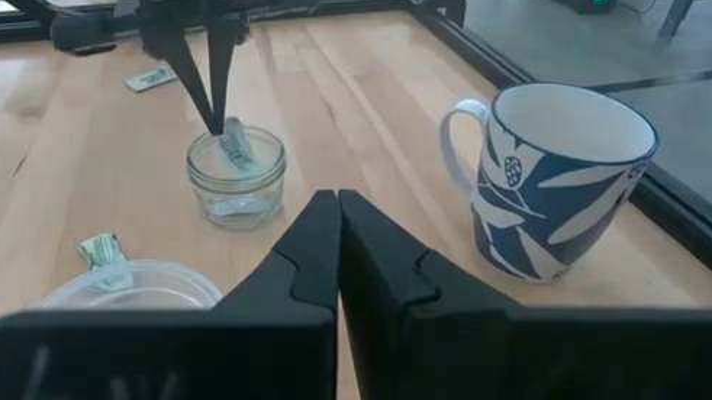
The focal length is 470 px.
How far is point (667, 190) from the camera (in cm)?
35.8
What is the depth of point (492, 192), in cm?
28.7
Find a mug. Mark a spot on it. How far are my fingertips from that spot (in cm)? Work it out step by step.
Where the fingertips would meet: at (342, 219), depth ~ 10.9 cm
Mug: at (551, 190), depth ~ 25.4 cm
Ahead = object depth - fingertip depth = 25.4 - 10.9 = 14.5 cm
Right of the fingertips ~ 12.7 cm
Down from the fingertips ~ 0.9 cm
Distance = sqrt(ahead**2 + right**2 + down**2) = sqrt(14.5**2 + 12.7**2 + 0.9**2) = 19.3 cm
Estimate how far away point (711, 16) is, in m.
3.187
